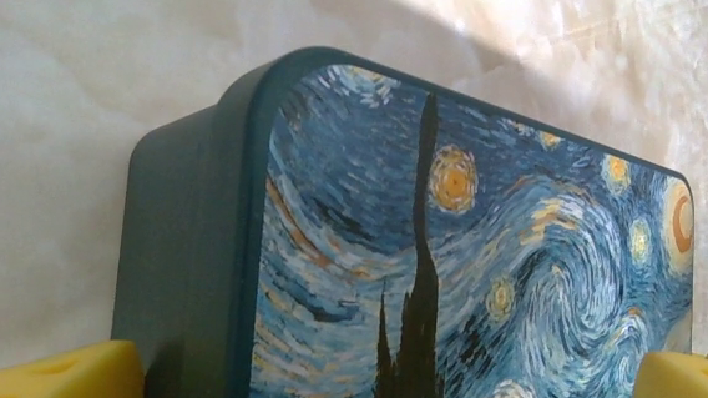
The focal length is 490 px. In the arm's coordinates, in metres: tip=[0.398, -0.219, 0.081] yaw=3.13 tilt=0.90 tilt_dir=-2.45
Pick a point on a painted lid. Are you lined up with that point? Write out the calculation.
Painted lid: pixel (495, 265)
Spot straight below the gripper: (391, 372)
Gap right in the picture ≈ 0.018 m
Gap up in the picture ≈ 0.021 m
Picture right, in the arm's axes = (cos(yaw), sin(yaw)) = (cos(3.13), sin(3.13)) = (-1.000, 0.012)
Picture up, in the arm's axes = (-sin(yaw), cos(yaw)) = (-0.012, -1.000)
Move = gap right · picture right + gap up · picture up = 0.018 · (-1.000, 0.012) + 0.021 · (-0.012, -1.000) = (-0.018, -0.021) m
New position = tip + move = (0.398, -0.219) + (-0.018, -0.021) = (0.380, -0.240) m
Length of the move = √((-0.018)² + (-0.021)²) = 0.028 m
Lined up (within 0.02 m)? 0.028 ≥ 0.02, so no
